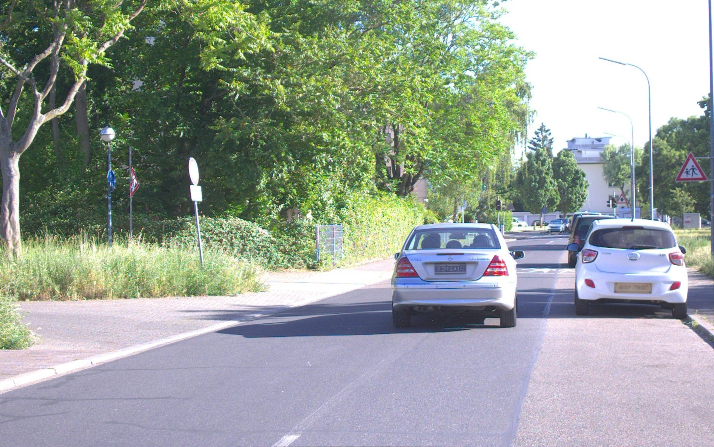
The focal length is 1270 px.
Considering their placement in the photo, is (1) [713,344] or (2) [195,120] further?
(2) [195,120]

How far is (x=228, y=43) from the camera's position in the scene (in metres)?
30.5

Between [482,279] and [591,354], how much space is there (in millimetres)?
2120

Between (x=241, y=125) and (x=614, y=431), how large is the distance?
25.2 metres

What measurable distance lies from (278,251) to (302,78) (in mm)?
5595

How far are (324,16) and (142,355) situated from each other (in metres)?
22.4

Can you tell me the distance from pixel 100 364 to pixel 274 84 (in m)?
20.3

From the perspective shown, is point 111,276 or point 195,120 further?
point 195,120

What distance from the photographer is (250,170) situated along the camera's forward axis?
115ft

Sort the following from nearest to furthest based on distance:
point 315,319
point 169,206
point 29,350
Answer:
point 29,350 → point 315,319 → point 169,206

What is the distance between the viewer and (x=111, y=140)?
41116 millimetres

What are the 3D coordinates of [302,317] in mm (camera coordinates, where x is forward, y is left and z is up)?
(22091, 899, -1691)

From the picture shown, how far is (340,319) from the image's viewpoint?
2105cm

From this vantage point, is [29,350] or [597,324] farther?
[597,324]

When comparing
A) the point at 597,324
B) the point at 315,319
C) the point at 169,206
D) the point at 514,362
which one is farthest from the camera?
the point at 169,206

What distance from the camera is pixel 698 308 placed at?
21.5m

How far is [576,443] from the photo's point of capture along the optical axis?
8.70 metres

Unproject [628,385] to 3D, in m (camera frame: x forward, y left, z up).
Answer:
(11.62, -2.50, -1.51)

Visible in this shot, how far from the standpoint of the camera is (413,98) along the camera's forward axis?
35.3 meters

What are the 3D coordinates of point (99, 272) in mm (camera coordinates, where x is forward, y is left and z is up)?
(26404, 5290, -1090)

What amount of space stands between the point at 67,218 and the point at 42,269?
9.35 meters

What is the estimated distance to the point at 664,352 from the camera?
14.7 meters

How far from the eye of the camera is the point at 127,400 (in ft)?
37.3
